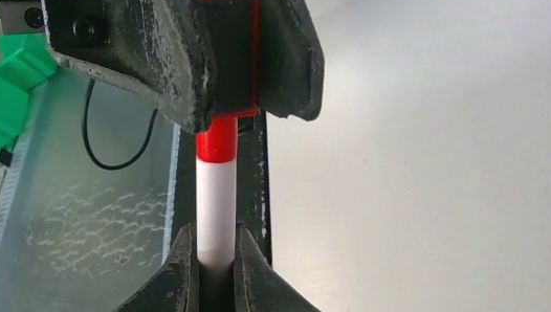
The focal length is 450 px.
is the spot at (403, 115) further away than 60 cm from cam no
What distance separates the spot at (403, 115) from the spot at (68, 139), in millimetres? 526 mm
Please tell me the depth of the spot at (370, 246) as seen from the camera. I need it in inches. 15.6 in
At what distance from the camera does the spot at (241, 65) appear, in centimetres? 9.4 cm
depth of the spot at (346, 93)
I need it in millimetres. 498 mm
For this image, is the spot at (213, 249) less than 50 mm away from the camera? no
